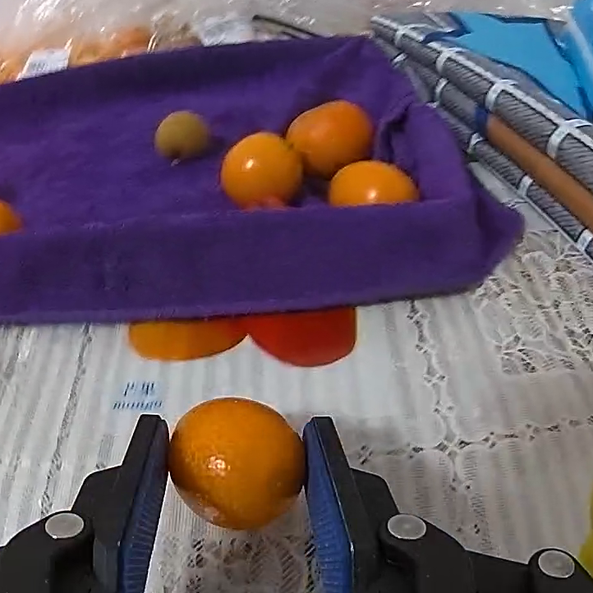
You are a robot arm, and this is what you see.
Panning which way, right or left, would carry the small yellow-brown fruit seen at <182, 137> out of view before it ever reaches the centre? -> right
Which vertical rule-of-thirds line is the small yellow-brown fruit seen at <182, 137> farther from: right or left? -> right
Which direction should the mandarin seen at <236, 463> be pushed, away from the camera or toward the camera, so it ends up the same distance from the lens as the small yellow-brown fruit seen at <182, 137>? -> away from the camera
